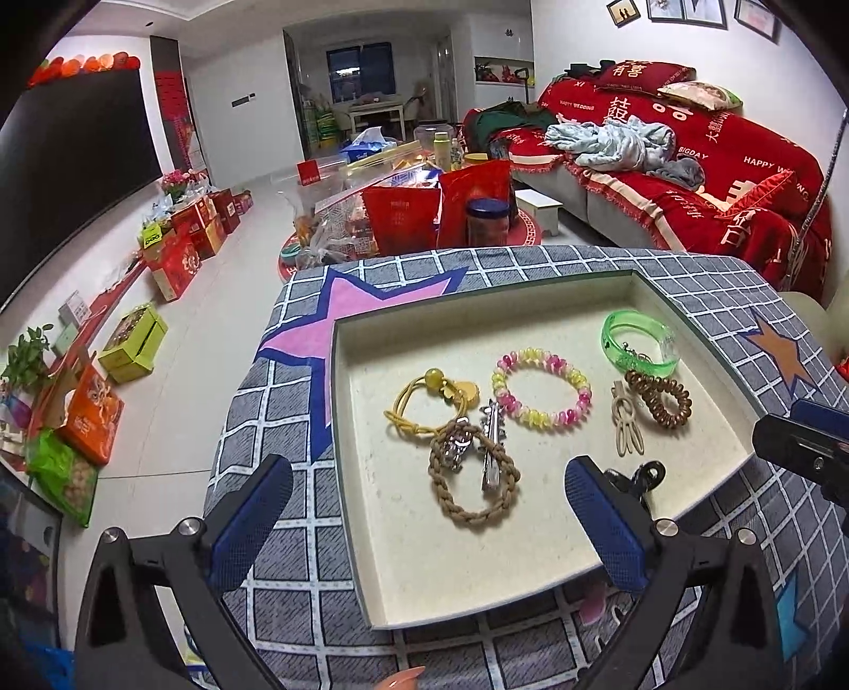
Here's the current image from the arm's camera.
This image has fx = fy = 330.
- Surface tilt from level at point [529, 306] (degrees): 66
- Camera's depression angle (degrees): 44
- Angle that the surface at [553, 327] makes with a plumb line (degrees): 88
